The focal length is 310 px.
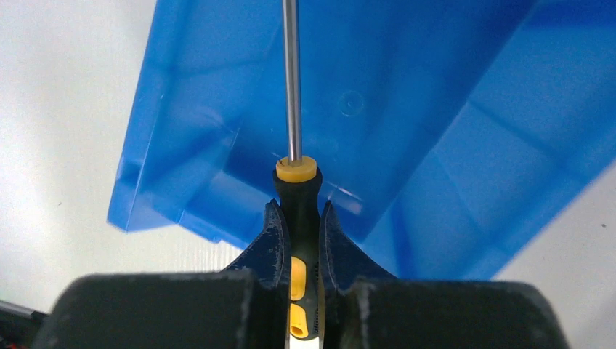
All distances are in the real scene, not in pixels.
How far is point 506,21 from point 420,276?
0.152m

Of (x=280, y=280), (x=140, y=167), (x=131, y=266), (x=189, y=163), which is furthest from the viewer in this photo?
(x=131, y=266)

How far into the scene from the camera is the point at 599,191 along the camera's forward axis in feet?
0.679

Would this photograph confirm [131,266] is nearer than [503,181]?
No

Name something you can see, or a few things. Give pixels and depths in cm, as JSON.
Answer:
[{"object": "screwdriver", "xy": [298, 185], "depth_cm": 12.0}]

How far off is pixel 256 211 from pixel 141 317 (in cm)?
20.1

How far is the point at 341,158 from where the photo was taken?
227mm

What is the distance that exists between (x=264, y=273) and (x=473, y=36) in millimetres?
185

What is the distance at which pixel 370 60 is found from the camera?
0.647ft

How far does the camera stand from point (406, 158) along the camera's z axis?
218 mm

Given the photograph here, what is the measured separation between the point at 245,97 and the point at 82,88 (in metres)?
0.142

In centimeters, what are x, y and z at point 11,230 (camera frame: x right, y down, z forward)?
(-30.4, 5.7, 31.6)

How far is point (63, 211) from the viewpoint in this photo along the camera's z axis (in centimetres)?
29.6

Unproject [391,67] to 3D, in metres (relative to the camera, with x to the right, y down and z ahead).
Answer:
(0.051, -0.068, 0.197)

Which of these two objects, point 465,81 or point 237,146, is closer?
point 465,81

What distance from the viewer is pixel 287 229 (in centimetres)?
10.9

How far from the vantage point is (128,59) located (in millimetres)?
231

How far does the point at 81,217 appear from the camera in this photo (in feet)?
0.969
